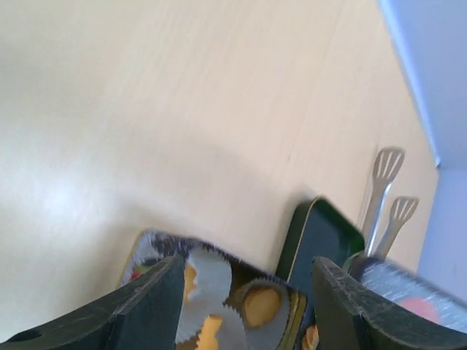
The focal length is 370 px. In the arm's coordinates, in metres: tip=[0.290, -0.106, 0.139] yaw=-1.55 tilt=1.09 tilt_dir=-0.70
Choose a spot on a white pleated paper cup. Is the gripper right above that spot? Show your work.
White pleated paper cup: pixel (263, 338)
Spot straight below the gripper: (83, 230)
Offset right in the image ~ 0.141 m
Offset up in the image ~ -0.117 m
Image right, in the arm's axes = (cos(yaw), sin(yaw)) = (cos(-1.55), sin(-1.55)) = (0.021, -1.000)
Image up, in the arm's axes = (-sin(yaw), cos(yaw)) = (1.000, 0.021)
Move = offset right * image right + offset up * image up = 0.141 * (0.021, -1.000) + (-0.117) * (1.000, 0.021) = (-0.114, -0.143) m
Goal = tip + move = (0.290, -0.106) + (-0.114, -0.143) = (0.176, -0.249) m
Distance to move = sqrt((-0.114)**2 + (-0.143)**2) = 0.183 m
Lined up (within 0.02 m)? 0.183 >= 0.02, so no
